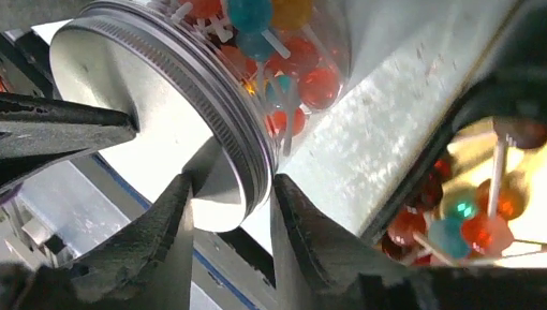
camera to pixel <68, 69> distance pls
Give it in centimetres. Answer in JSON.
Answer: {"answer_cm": 13.9}
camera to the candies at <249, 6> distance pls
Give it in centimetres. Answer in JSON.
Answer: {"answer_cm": 12.8}
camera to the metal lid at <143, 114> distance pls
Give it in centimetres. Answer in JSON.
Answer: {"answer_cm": 13.0}
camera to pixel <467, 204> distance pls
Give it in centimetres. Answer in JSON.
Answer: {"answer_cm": 16.5}
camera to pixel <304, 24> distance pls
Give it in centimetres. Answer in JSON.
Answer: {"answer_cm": 13.9}
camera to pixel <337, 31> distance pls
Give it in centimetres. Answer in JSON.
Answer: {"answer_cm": 14.9}
